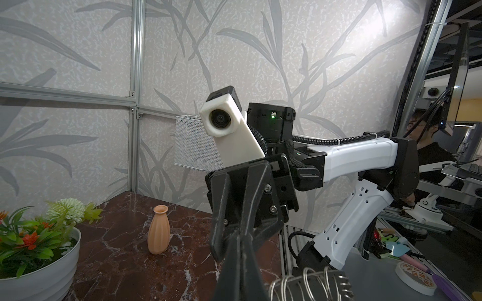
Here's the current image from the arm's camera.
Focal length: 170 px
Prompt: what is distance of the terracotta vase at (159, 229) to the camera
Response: 482mm

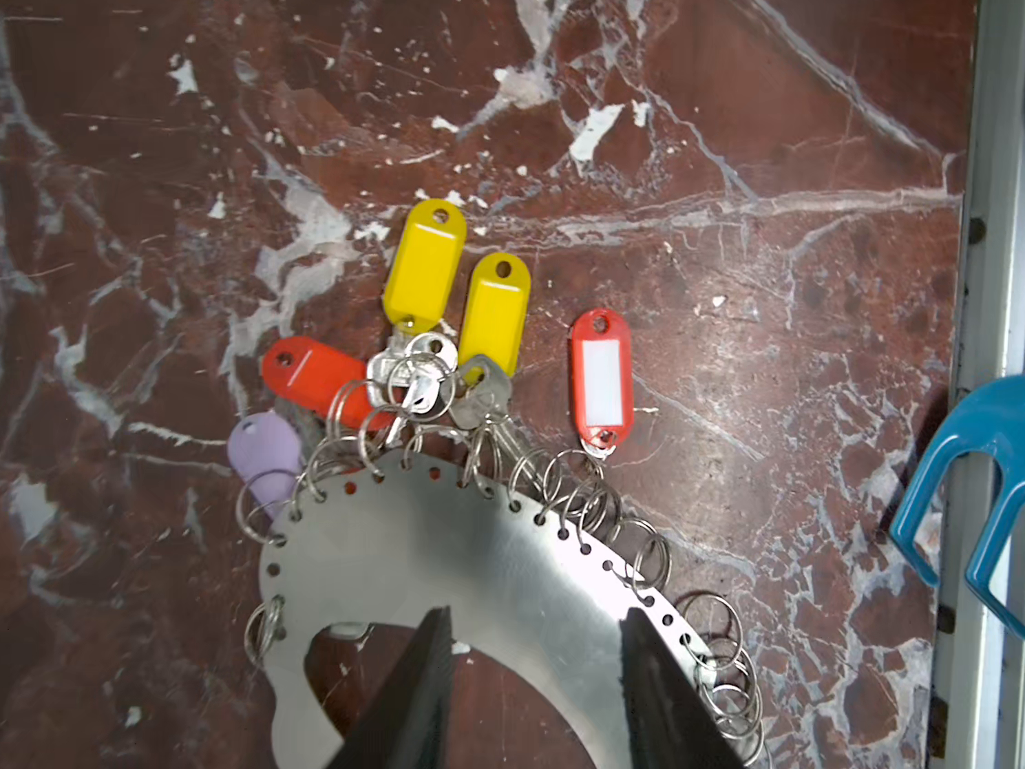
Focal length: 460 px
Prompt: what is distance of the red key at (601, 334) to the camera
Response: 174mm

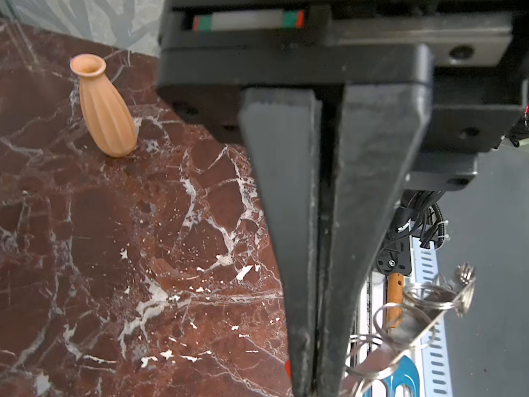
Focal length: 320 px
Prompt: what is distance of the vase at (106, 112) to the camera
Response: 429mm

